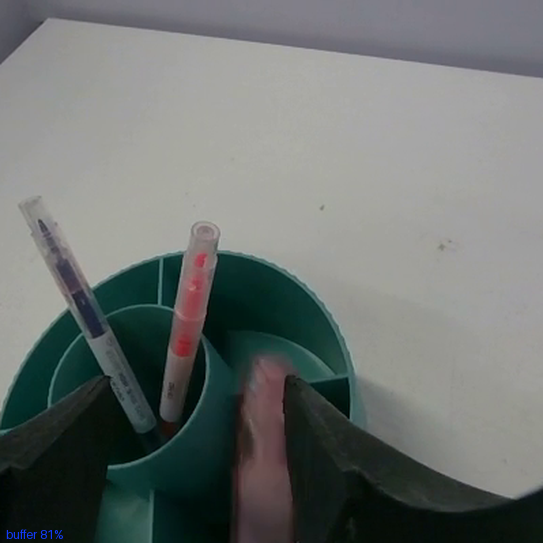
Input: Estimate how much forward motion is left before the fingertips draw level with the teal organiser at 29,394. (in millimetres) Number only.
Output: 46
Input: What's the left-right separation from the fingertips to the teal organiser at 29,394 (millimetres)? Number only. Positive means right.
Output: -78
